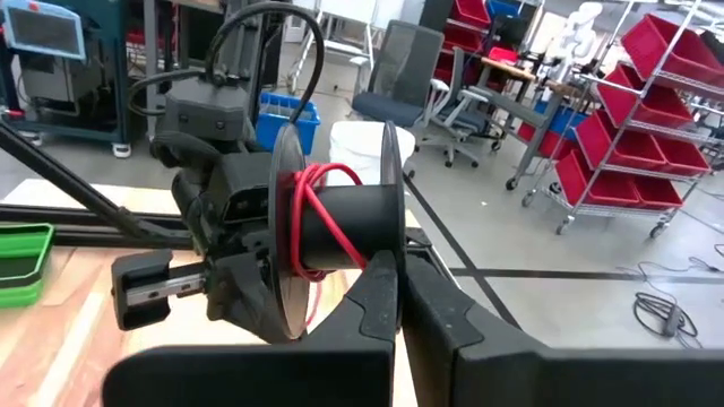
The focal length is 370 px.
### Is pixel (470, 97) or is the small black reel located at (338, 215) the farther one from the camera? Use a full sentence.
Of pixel (470, 97) and the small black reel located at (338, 215), the camera is farther from pixel (470, 97).

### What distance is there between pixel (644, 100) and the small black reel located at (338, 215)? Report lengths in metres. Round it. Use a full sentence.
The segment joining pixel (644, 100) and the small black reel located at (338, 215) has a length of 3.2 m.

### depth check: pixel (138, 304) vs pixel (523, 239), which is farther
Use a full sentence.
Of pixel (138, 304) and pixel (523, 239), the camera is farther from pixel (523, 239).

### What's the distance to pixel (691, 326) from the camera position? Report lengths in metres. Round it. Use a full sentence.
From where the picture was taken, pixel (691, 326) is about 2.2 m away.

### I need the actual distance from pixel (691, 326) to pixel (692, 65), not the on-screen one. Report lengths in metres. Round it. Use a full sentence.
In the real scene, pixel (691, 326) and pixel (692, 65) are separated by 1.7 m, point to point.

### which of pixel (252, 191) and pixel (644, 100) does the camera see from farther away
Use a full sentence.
Looking at pixel (252, 191) and pixel (644, 100), the one further back is pixel (644, 100).

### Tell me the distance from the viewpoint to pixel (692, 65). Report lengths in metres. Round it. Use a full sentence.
The z-distance from the camera to pixel (692, 65) is 2.3 m.

